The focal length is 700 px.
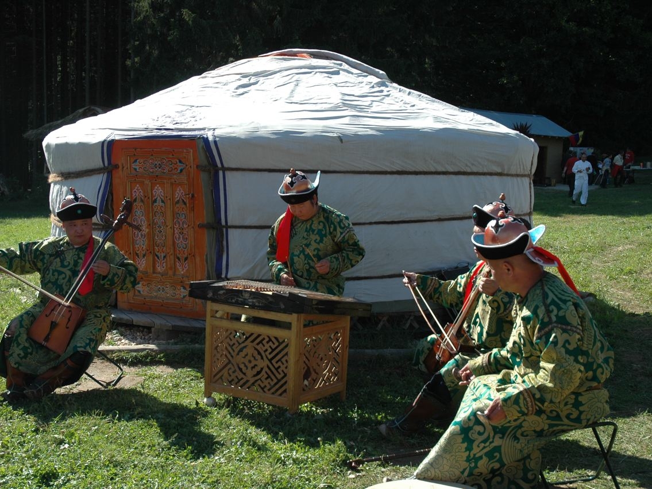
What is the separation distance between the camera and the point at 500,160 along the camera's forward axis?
6240mm

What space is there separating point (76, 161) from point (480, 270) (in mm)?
3910

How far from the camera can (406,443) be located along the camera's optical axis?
3.50 meters

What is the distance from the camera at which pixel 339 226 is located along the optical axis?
435 cm

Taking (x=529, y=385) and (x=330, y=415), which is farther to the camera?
(x=330, y=415)

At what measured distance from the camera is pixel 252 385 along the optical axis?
3895 mm

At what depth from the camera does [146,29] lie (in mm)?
18406

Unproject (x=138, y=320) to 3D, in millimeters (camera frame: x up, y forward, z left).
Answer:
(-600, 5506, 1474)

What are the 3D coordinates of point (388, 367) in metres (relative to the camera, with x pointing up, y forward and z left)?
(-0.84, 4.76, -0.43)

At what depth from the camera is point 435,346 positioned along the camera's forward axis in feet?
12.1

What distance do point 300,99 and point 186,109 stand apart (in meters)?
0.96

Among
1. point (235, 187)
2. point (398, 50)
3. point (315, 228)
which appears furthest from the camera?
point (398, 50)

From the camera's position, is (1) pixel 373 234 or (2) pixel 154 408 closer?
(2) pixel 154 408

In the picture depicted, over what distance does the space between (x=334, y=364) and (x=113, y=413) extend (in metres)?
1.24

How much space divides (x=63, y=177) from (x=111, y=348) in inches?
78.7

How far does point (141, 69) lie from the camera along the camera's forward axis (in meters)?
18.6

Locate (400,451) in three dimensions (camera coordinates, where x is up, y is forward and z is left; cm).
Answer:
(-101, 341, -36)

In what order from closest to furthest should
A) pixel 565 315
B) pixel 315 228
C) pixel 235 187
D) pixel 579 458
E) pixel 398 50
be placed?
1. pixel 565 315
2. pixel 579 458
3. pixel 315 228
4. pixel 235 187
5. pixel 398 50

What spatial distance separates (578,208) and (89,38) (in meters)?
15.9

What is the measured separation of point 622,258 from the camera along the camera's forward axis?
28.0 feet

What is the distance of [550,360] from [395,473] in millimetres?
1111

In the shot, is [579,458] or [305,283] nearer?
[579,458]

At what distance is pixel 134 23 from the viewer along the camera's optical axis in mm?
18690
